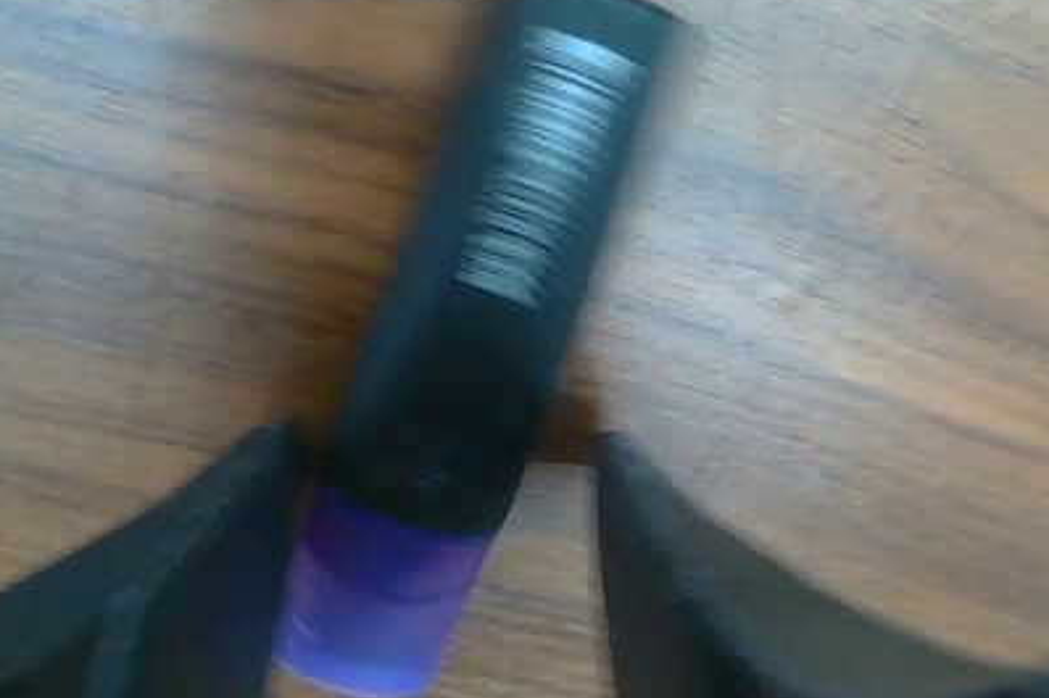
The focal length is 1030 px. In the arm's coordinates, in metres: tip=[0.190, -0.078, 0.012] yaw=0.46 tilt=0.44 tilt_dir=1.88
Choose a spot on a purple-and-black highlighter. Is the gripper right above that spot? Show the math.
Purple-and-black highlighter: pixel (457, 375)
Going straight down, the gripper lands at: (442, 454)
Error right in the image: about 0.001 m
Error up in the image: about 0.018 m
Image right, in the arm's axes = (cos(yaw), sin(yaw)) = (cos(0.46), sin(0.46)) = (0.896, 0.444)
Image up, in the arm's axes = (-sin(yaw), cos(yaw)) = (-0.444, 0.896)
Move = error right * image right + error up * image up = 0.001 * (0.896, 0.444) + 0.018 * (-0.444, 0.896) = (-0.007, 0.017) m
Goal = tip + move = (0.190, -0.078) + (-0.007, 0.017) = (0.183, -0.061) m
Distance to move = sqrt((-0.007)^2 + 0.017^2) = 0.018 m
Lined up (within 0.02 m)? 0.018 < 0.02, so yes
